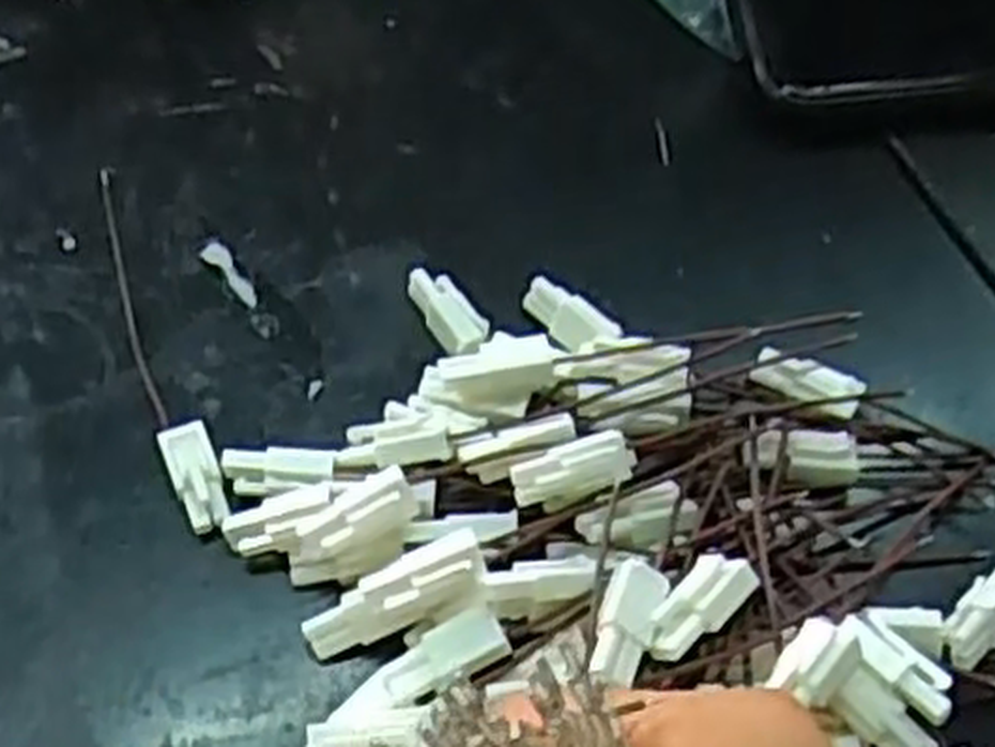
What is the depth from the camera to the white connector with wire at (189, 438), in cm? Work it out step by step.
Edge pixels: (100, 171), (229, 515)
Actual size parallel to the image plane ≈ 8.6 cm
Size in the image = √((229 - 100)² + (515 - 171)²) = 367 px
Focal length ≈ 1320 px
Distance from the camera = focal length · actual size / size in the image = 1320 · 8.6 / 367 = 30.9 cm
